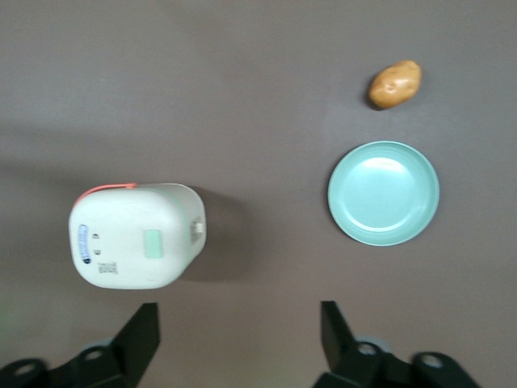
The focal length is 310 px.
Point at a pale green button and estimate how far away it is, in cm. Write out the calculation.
Pixel: (153, 244)
Opposite edges: (152, 229), (154, 257)
Size in the image = √((154 − 152)² + (257 − 229)²) = 28 px
Real size ≈ 4.4 cm
Depth = focal length × real size ÷ size in the image = 310 × 4.4 ÷ 28 = 48.7 cm
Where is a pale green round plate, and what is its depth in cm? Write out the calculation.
Pixel: (383, 186)
Opposite edges: (328, 193), (439, 193)
Size in the image = 439 − 328 = 111 px
Real size ≈ 20.2 cm
Depth = focal length × real size ÷ size in the image = 310 × 20.2 ÷ 111 = 56.4 cm
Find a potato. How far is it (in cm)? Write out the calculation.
Pixel: (397, 82)
Opposite edges: (387, 68), (404, 101)
Size in the image = √((404 − 387)² + (101 − 68)²) = 37 px
Real size ≈ 6.4 cm
Depth = focal length × real size ÷ size in the image = 310 × 6.4 ÷ 37 = 53.6 cm
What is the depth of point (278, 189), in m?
0.63
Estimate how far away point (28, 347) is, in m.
0.74
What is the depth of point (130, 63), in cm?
63.0
